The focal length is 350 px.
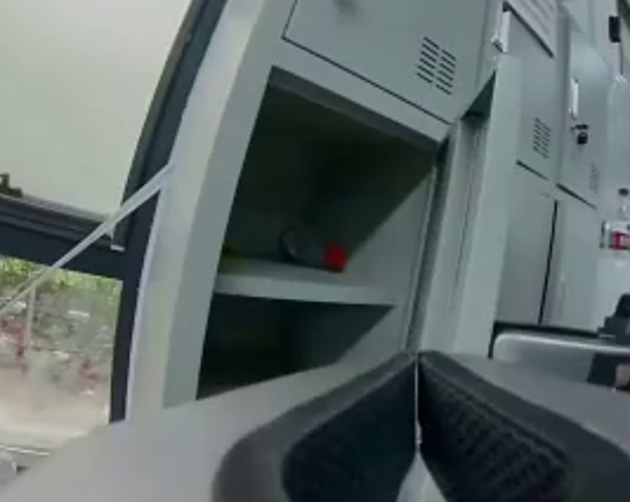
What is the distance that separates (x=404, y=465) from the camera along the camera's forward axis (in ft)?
0.344

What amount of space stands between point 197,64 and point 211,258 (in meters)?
0.801

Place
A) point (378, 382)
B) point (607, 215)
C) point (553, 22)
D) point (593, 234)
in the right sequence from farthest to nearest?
point (607, 215)
point (593, 234)
point (553, 22)
point (378, 382)

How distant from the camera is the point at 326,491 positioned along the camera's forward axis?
0.078 metres

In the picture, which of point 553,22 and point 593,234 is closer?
point 553,22

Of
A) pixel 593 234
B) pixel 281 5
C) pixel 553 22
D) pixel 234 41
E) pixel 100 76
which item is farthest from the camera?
pixel 100 76

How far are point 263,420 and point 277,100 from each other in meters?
0.388

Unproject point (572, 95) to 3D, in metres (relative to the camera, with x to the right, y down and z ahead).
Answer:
(0.541, -0.321, 0.576)

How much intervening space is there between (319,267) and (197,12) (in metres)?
0.808

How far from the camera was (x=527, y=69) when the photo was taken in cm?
48.9

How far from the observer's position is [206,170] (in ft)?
1.013

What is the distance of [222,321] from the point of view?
2.457 ft

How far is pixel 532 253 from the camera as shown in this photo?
0.549 m

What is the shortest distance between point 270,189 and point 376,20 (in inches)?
17.13

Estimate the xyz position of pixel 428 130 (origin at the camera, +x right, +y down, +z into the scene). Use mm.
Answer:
(139, -150, 410)

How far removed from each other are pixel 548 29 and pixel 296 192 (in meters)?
0.632

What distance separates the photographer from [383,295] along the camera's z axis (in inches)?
19.10

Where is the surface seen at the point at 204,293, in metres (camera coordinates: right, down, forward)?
(-0.097, 0.038, 0.324)

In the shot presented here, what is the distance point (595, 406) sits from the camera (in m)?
0.064

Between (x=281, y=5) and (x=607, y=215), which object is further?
(x=607, y=215)

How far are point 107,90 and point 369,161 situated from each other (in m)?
0.819

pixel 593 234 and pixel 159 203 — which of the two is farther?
pixel 159 203

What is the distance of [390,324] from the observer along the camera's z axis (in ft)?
1.636
